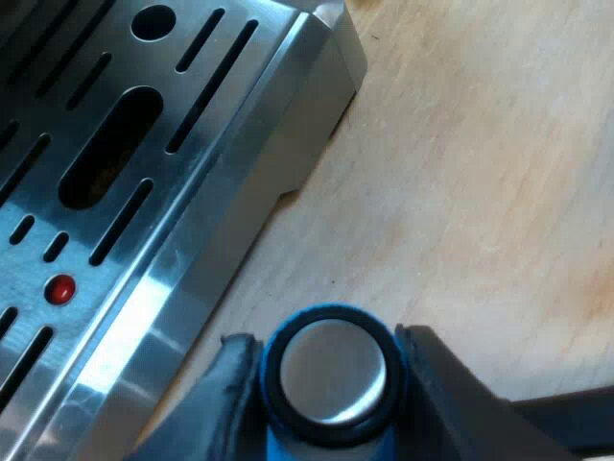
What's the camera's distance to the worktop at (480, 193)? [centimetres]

25.8 centimetres

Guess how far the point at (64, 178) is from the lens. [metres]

0.216 metres

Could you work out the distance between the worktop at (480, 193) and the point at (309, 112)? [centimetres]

8.4 centimetres

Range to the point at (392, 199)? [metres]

0.261 metres

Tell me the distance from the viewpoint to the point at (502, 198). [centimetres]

25.6 centimetres

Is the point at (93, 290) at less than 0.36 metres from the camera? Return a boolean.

true

